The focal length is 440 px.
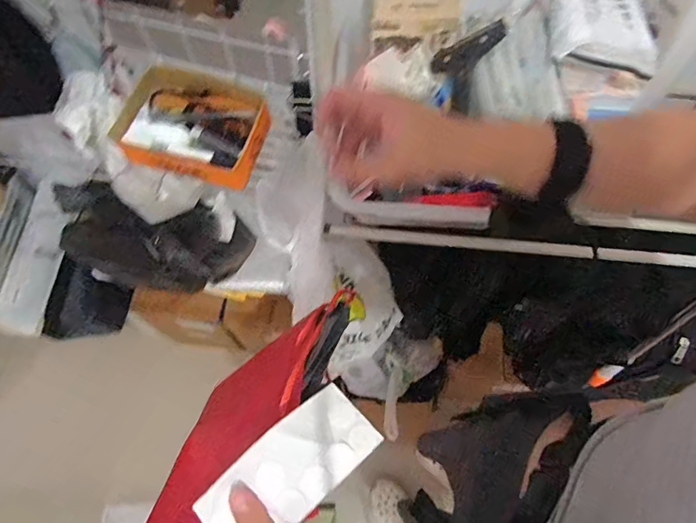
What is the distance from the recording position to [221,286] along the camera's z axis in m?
0.957

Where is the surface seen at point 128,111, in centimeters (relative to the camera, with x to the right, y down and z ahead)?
(-29.7, -20.4, 59.7)

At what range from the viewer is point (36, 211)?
3.352 ft

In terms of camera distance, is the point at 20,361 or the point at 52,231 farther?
the point at 20,361

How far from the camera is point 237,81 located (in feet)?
1.986

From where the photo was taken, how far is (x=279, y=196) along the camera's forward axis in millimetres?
696

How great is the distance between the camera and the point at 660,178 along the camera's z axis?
1.160 ft

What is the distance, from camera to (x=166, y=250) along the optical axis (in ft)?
3.071

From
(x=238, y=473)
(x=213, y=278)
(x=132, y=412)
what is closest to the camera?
(x=238, y=473)

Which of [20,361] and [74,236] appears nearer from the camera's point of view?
[74,236]

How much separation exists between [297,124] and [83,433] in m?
1.344

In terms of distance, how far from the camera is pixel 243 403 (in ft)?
1.517

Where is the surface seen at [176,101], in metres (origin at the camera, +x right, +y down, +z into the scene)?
(-0.235, -0.219, 0.602)

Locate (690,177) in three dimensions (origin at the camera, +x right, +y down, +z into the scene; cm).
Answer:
(26.7, -6.6, 34.3)

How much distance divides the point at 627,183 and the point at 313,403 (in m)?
0.314

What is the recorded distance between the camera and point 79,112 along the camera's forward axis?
0.620 meters

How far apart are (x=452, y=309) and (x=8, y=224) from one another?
109.0 centimetres

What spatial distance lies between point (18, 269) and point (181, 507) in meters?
0.893

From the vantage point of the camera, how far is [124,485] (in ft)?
4.788

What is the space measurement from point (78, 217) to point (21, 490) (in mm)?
923

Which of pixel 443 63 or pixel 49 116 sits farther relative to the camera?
pixel 49 116

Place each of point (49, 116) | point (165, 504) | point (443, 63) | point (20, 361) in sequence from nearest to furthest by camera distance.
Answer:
point (165, 504) → point (443, 63) → point (49, 116) → point (20, 361)

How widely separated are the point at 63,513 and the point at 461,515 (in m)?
1.451
